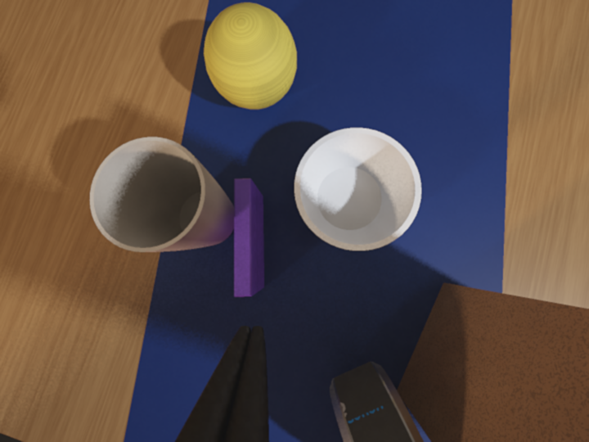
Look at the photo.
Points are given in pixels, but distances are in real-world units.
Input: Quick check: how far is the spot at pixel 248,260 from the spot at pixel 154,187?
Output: about 7.9 cm
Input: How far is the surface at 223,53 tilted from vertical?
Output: about 53 deg
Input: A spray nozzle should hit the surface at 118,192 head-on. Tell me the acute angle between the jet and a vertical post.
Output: about 87 deg
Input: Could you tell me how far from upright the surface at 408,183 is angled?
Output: about 13 deg
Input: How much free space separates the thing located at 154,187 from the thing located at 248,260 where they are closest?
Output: about 0.7 cm
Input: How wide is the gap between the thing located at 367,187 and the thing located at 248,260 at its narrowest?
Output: about 2.7 cm
